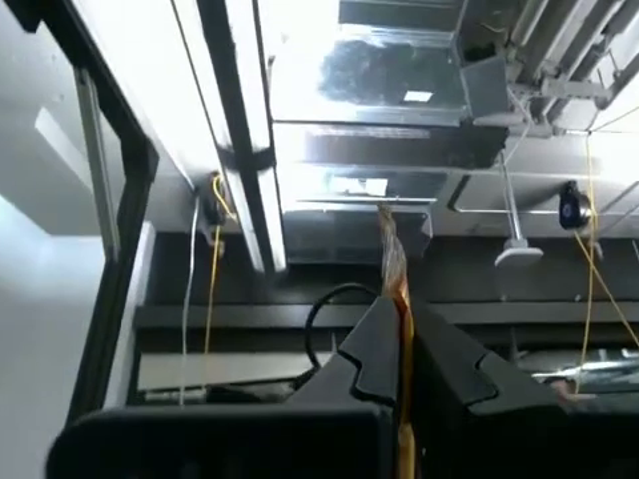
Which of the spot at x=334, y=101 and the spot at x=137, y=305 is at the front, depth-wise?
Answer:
The spot at x=334, y=101.
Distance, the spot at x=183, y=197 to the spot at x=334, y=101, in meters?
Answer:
~2.03 m.
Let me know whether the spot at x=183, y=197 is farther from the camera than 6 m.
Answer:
No.
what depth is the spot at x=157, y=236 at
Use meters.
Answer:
~4.04 m.
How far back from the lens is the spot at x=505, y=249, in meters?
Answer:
~2.43 m.
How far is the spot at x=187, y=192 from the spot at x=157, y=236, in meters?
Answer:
~0.69 m.
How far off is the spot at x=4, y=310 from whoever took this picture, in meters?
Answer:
~3.30 m.
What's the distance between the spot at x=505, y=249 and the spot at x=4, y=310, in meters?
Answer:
~3.47 m.
